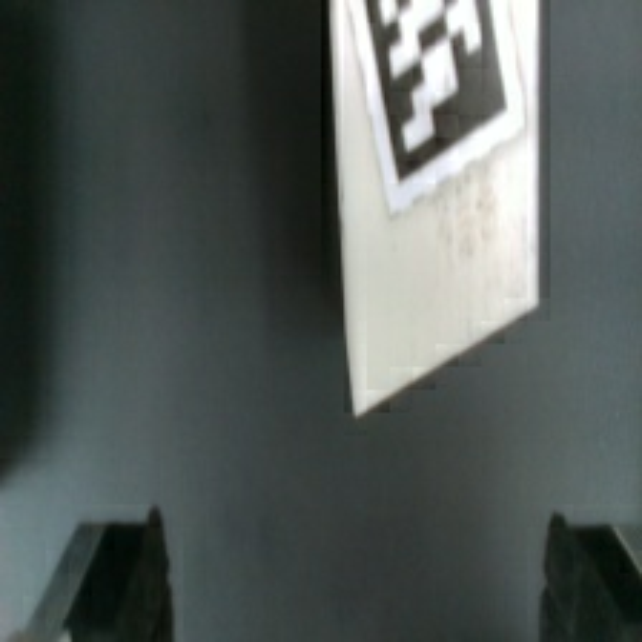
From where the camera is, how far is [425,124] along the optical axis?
7.8cm

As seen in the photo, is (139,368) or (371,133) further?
(139,368)

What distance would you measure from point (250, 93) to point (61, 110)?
1.83 inches

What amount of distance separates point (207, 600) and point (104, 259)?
6.0cm

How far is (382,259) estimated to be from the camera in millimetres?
82

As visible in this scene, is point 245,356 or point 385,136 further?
point 245,356

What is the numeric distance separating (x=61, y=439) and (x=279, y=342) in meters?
0.06

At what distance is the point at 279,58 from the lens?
110 mm

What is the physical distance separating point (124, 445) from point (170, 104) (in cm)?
5.3

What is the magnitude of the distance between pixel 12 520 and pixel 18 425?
0.02m

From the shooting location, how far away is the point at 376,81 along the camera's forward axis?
78 mm

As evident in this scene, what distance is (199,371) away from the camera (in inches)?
4.74

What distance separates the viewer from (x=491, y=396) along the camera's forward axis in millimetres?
122

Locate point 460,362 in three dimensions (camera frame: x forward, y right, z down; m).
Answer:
(0.121, 0.036, 0.007)

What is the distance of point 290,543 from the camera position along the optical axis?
12.7 cm

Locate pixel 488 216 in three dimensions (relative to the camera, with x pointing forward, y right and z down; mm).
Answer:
(80, 29, -10)

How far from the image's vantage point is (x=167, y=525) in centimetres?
12.6

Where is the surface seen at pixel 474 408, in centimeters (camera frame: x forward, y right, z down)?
(12.2, 4.0, 1.4)

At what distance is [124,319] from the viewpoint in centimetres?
11.9

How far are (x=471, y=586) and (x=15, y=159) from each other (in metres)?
0.14

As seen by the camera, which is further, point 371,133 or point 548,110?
point 548,110
